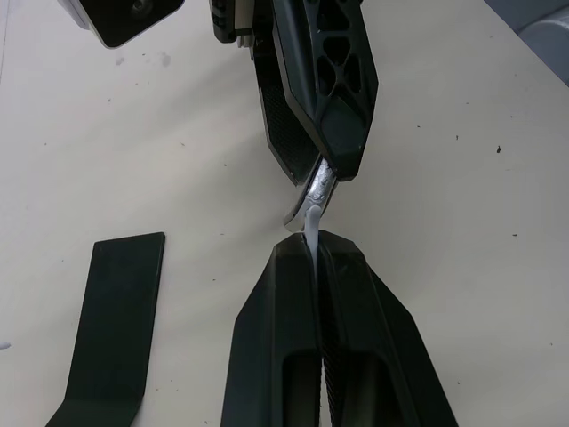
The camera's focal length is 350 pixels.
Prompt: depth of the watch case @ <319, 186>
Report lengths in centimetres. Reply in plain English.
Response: Close to 11.0 cm.

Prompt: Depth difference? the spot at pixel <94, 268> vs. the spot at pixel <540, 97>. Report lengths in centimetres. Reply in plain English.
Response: It's 6.2 cm farther away.

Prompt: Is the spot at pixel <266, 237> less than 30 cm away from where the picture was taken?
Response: Yep

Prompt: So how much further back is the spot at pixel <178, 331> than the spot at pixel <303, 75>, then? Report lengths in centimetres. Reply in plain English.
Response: The gap is 10.3 cm.

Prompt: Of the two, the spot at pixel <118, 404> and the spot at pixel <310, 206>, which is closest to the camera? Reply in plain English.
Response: Looks like the spot at pixel <310, 206>.

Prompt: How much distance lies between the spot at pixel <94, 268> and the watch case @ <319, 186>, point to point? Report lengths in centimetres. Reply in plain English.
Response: Looks like 19.8 cm.

